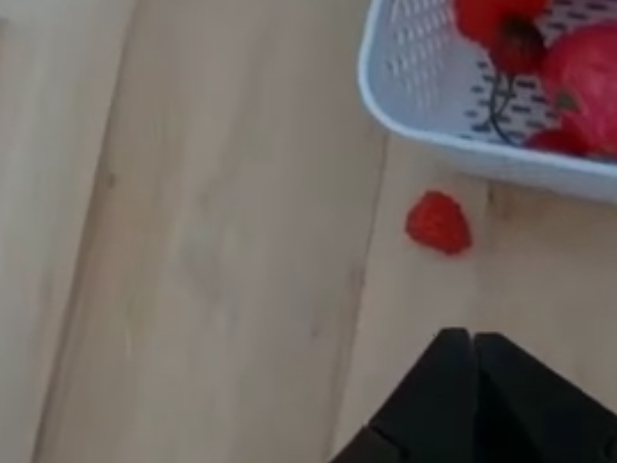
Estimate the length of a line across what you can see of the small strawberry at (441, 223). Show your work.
Real span ≈ 2.7 cm
Edge pixels: (413, 209), (470, 238)
Span in the image = √((470 − 413)² + (238 − 209)²) = 64 px
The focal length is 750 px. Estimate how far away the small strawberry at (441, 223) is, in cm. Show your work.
Depth = focal length × real span ÷ span in the image = 750 × 2.7 ÷ 64 = 31.6 cm
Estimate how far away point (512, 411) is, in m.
0.08
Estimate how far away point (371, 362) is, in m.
0.32
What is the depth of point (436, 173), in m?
0.32
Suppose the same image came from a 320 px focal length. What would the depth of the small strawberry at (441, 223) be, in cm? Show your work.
Depth = focal length × real span ÷ span in the image = 320 × 2.7 ÷ 64 = 13.5 cm
